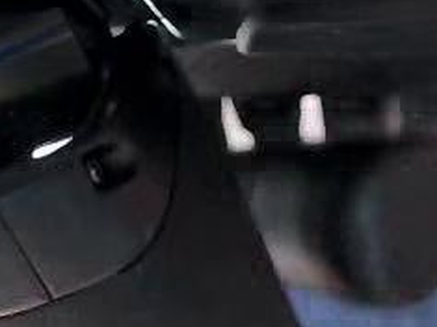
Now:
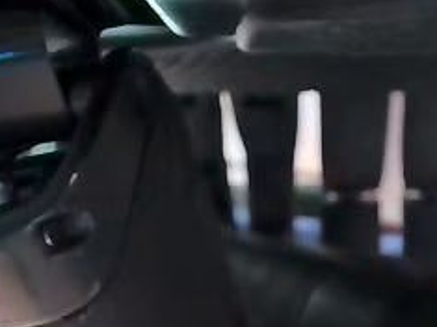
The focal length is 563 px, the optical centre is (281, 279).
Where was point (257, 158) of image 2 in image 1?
moved
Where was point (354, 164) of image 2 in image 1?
moved
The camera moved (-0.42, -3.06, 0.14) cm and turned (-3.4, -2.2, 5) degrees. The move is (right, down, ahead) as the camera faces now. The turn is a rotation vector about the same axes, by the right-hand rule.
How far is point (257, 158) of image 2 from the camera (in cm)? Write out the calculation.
Same point in image 1: it moved, so can't triangulate
Depth by eye ≈ 12.5 cm
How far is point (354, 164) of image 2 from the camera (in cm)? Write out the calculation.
Same point in image 1: it moved, so can't triangulate
Depth by eye ≈ 12.6 cm
